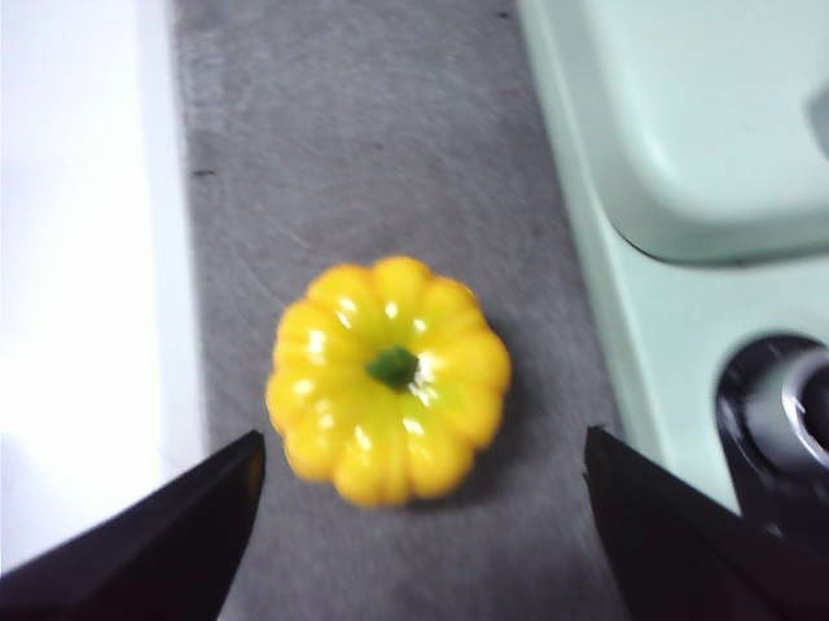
Does a 3 centimetres opening suffice to grasp the pumpkin across its width? (yes/no)
Answer:
No
Depth reading at the pumpkin?
Answer:
17.1 centimetres
